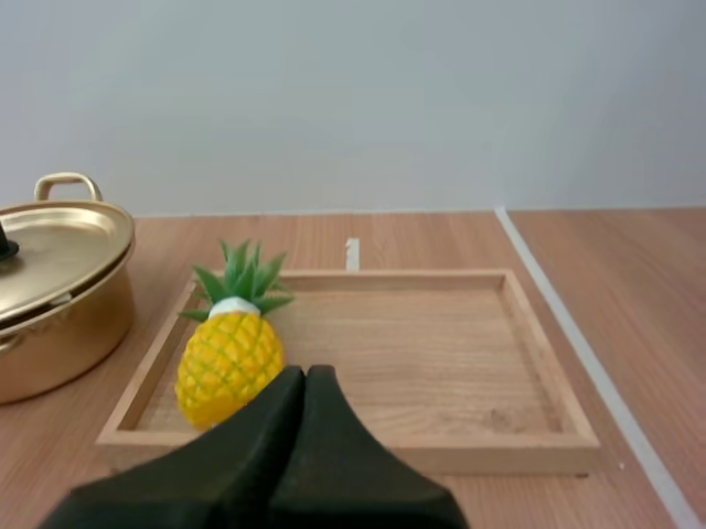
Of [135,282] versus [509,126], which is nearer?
[135,282]

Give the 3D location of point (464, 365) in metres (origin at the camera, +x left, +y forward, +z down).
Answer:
(-0.071, 0.280, 0.063)

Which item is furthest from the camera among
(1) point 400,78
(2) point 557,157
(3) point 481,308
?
(2) point 557,157

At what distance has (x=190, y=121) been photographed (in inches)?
16.83

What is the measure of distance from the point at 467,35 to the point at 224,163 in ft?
0.88

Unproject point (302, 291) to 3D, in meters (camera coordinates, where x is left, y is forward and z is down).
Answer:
(0.043, 0.349, 0.018)

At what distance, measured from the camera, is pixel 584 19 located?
37.0cm

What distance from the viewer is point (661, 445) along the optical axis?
236mm

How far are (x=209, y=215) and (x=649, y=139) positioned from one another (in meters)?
0.48

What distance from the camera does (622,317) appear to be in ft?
1.07

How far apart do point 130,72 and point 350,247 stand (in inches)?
10.46

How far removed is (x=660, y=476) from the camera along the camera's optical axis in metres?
0.22

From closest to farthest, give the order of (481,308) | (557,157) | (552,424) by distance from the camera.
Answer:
(552,424)
(481,308)
(557,157)

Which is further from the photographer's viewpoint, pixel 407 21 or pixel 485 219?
pixel 485 219

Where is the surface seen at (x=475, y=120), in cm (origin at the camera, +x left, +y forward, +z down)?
(-12.0, 42.4, -14.8)

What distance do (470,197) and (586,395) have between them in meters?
0.26

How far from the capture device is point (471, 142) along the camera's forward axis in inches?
17.24

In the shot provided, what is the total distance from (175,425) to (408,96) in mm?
343

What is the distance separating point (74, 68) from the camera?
39.8 centimetres

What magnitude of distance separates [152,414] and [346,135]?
309mm

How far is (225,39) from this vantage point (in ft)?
1.25

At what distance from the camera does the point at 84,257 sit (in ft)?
0.93

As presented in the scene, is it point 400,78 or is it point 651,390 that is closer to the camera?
point 651,390
